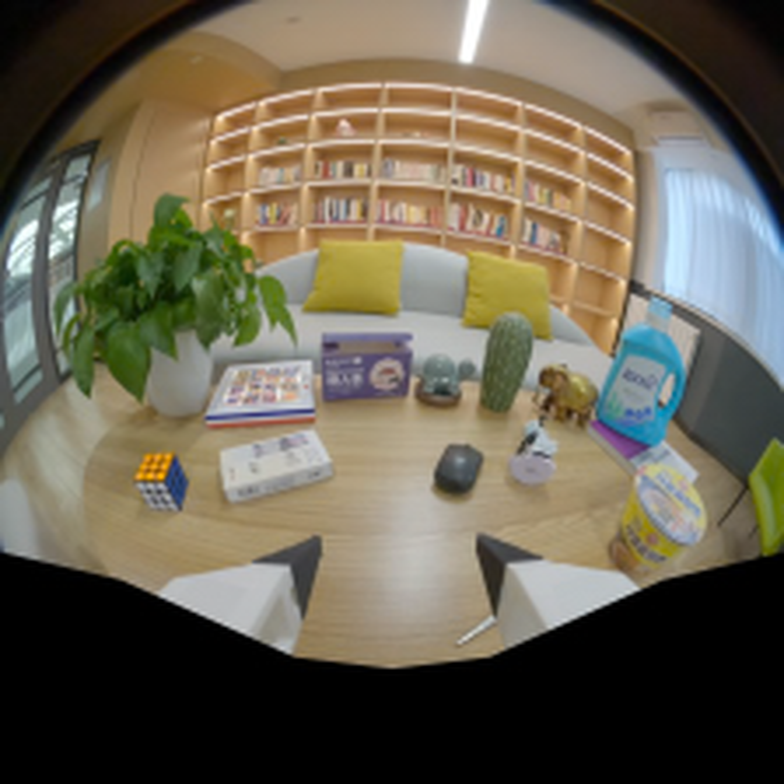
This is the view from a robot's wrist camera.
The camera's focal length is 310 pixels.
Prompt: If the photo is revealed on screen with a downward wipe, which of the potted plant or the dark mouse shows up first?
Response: the potted plant

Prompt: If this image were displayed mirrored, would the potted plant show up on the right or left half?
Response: right

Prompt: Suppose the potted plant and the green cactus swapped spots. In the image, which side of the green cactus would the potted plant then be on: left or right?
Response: right

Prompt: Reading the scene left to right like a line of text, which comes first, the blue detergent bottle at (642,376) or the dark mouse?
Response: the dark mouse

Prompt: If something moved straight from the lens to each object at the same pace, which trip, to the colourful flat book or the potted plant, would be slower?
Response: the colourful flat book

